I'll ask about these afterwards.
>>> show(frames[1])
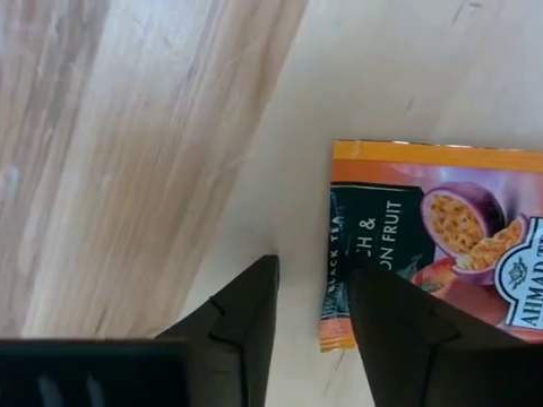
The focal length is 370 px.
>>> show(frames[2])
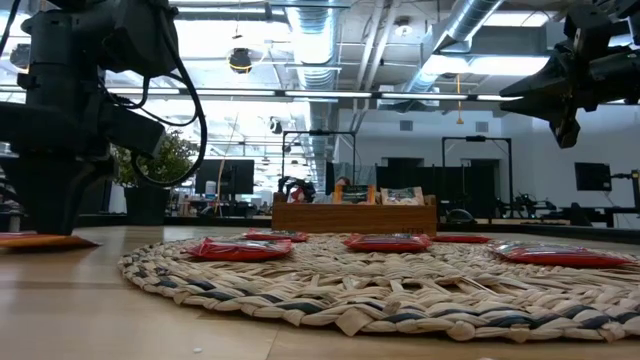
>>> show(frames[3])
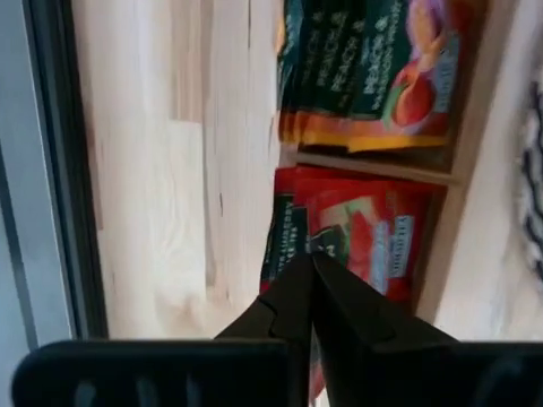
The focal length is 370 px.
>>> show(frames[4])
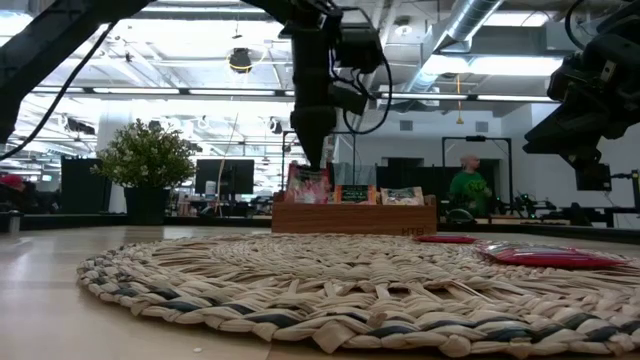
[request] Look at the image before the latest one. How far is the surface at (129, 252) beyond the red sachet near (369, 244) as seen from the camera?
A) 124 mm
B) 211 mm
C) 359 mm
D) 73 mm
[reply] A) 124 mm
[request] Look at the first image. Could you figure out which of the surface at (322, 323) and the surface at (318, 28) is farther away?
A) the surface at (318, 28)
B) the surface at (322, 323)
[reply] B) the surface at (322, 323)
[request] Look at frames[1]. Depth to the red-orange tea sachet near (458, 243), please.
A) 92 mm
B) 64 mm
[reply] A) 92 mm
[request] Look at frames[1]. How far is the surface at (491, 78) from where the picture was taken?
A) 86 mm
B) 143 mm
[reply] A) 86 mm
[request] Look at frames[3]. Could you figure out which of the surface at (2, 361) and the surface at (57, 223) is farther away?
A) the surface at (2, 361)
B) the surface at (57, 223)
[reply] A) the surface at (2, 361)
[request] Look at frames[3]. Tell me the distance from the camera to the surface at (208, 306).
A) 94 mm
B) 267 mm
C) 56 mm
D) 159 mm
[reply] B) 267 mm
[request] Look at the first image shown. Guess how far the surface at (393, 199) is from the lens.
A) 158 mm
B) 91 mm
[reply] B) 91 mm
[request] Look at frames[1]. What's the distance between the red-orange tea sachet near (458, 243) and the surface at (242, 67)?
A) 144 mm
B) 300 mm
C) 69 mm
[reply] C) 69 mm
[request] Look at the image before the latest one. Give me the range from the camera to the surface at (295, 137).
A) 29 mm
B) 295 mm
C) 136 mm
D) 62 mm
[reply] C) 136 mm
